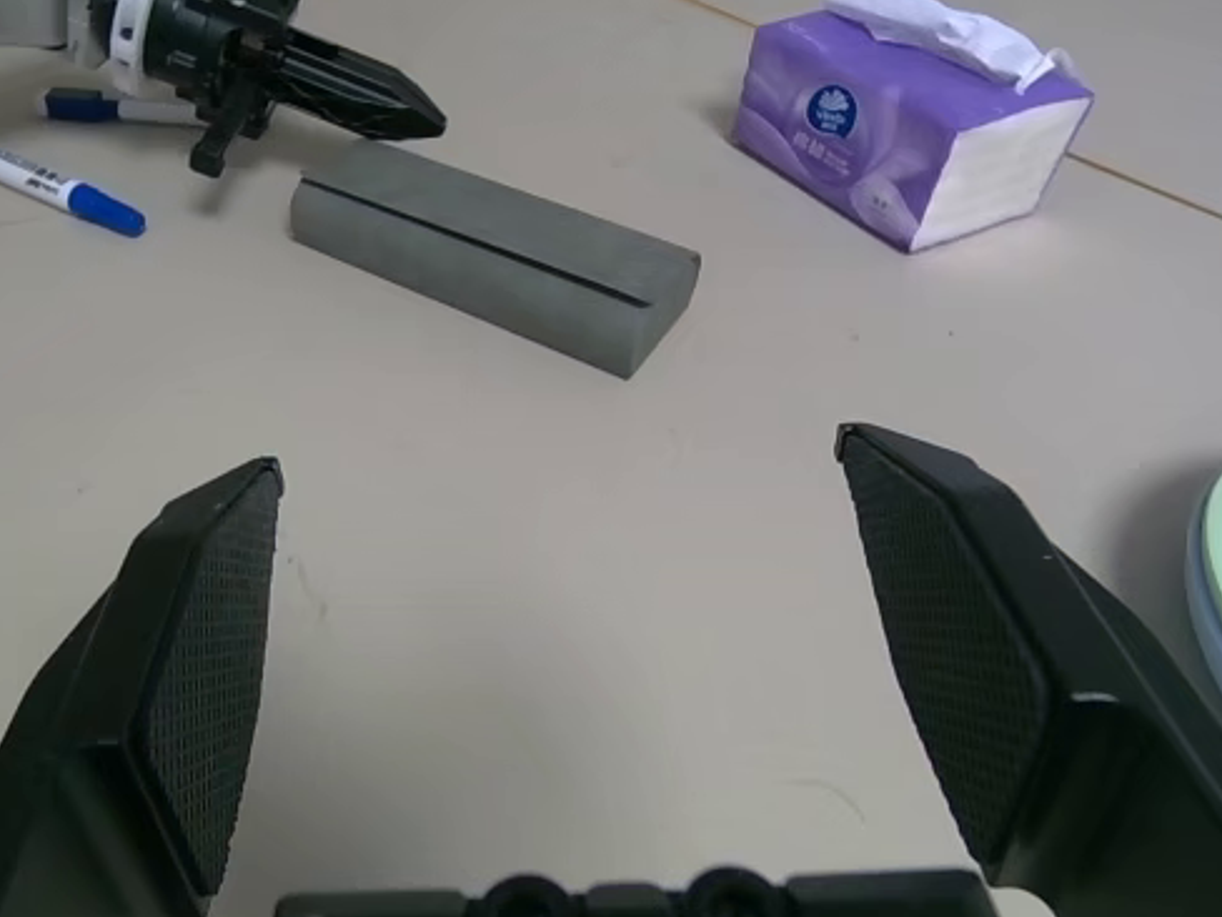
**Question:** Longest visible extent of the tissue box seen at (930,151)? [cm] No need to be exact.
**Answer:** 15cm.

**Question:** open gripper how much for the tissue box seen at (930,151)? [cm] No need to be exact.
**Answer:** 8cm.

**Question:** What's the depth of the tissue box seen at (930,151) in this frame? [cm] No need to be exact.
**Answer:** 41cm.

